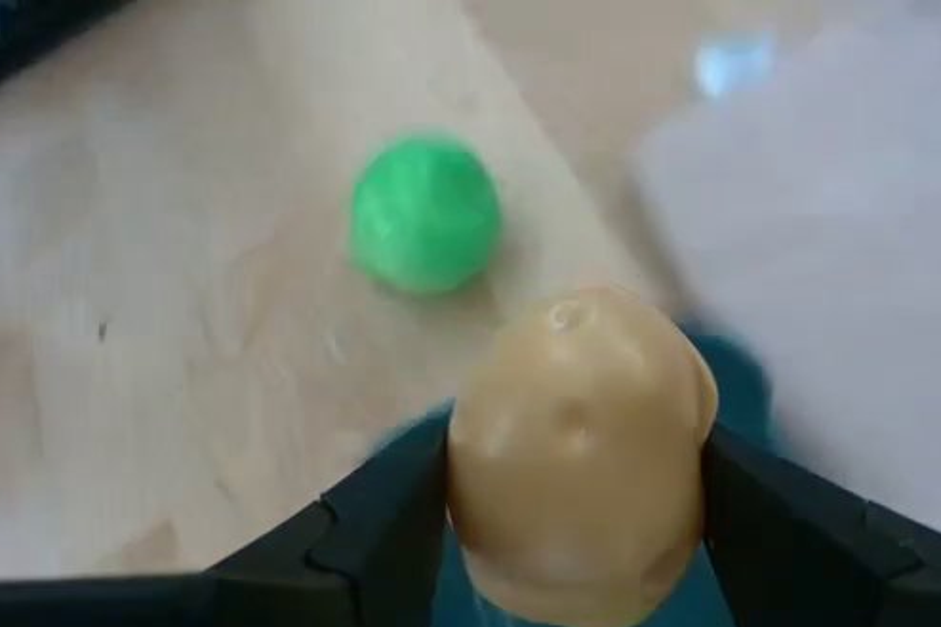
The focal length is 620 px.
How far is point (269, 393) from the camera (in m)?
0.230
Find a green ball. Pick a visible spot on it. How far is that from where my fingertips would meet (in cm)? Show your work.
Where the fingertips would meet: at (580, 457), depth ≈ 11.0 cm
Green ball: at (427, 202), depth ≈ 18.6 cm
Forward = object depth - fingertip depth = 18.6 - 11.0 = 7.6 cm
Right of the fingertips ≈ -3.9 cm
Down from the fingertips ≈ -6.3 cm
Straight-line distance = √(forward² + right² + down²) = √(7.6² + (-3.9)² + (-6.3)²) = 10.6 cm
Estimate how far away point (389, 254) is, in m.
0.193
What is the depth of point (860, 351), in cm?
16.8
